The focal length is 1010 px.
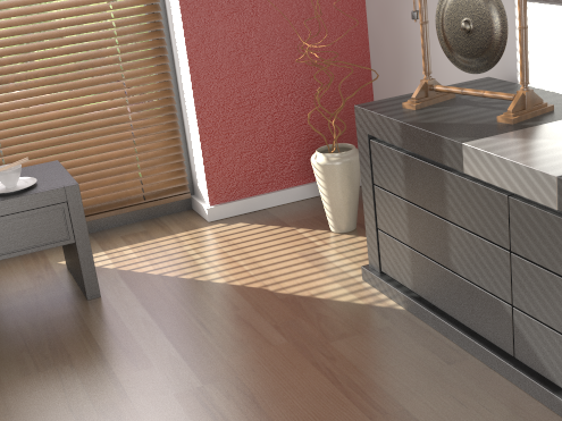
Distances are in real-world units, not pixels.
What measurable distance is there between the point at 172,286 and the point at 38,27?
1195mm

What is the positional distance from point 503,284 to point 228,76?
1.85 m

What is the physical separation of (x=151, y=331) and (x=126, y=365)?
0.23 m

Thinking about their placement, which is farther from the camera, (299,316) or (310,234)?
(310,234)

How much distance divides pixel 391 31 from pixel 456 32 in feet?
3.87

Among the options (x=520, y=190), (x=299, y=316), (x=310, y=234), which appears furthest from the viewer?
(x=310, y=234)

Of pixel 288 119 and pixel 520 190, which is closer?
pixel 520 190

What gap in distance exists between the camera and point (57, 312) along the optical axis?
3476 mm

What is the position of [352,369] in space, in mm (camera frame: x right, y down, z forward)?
(202, 448, 2822)

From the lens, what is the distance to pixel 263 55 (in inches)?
163

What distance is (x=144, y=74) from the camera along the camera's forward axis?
13.6ft

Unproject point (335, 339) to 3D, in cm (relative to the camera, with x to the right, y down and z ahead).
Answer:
(16, 39, 302)

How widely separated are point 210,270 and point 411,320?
0.90 metres

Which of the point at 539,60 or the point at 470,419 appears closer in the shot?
the point at 470,419

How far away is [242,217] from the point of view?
4.23 m

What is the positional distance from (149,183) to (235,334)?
1.32 meters

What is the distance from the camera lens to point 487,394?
8.54ft

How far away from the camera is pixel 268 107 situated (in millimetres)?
4216

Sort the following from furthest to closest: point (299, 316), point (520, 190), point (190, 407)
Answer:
point (299, 316) → point (190, 407) → point (520, 190)

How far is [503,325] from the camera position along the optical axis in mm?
2661

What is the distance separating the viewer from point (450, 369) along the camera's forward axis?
109 inches

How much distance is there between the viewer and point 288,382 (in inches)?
110

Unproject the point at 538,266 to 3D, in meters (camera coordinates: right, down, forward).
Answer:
(0.63, 0.14, 2.45)
